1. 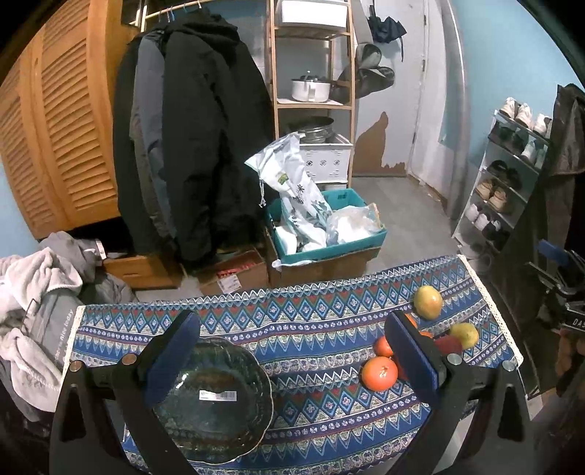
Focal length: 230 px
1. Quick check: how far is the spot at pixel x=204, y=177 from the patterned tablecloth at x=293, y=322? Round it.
0.41 m
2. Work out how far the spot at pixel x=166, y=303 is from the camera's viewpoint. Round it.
0.45 m
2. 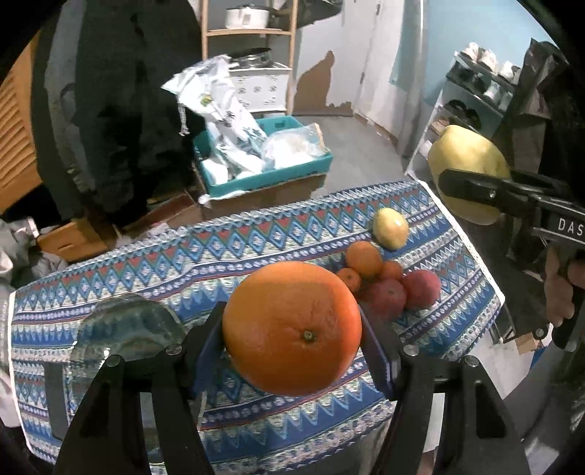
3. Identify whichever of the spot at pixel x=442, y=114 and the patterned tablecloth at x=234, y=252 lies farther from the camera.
the spot at pixel x=442, y=114
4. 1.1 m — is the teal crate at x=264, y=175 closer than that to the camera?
yep
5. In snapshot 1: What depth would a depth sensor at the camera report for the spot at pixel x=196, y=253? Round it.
0.63 m
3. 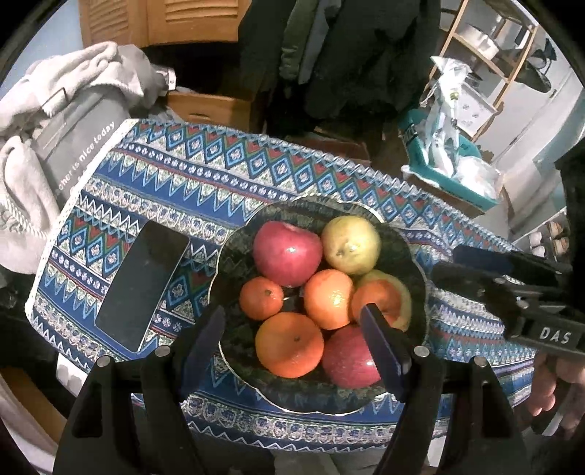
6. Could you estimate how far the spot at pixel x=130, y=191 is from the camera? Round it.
0.26 m
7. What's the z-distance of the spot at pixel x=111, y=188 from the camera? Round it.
0.25 m
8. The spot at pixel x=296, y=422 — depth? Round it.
0.18 m
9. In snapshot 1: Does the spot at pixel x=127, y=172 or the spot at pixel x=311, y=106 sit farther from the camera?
the spot at pixel x=311, y=106
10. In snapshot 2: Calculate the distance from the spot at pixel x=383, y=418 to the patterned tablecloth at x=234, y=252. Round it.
0.34 m
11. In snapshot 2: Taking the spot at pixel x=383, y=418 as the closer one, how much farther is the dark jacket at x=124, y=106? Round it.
0.10 m
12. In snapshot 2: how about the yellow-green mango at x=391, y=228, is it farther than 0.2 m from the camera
yep
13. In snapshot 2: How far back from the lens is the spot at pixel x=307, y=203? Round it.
0.42 m
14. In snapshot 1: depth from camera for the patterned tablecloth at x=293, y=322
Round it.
0.43 m
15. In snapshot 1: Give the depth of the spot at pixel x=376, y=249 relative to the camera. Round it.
0.71 m
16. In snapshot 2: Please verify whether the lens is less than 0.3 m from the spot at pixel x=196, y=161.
nope
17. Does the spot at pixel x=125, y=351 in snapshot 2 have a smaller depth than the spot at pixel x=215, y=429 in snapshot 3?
nope
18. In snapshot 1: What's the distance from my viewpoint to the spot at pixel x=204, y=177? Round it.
0.53 m
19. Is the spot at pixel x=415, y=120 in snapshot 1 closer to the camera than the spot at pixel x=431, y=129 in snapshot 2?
nope
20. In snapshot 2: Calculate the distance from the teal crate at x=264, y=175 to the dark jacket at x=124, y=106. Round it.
0.39 m
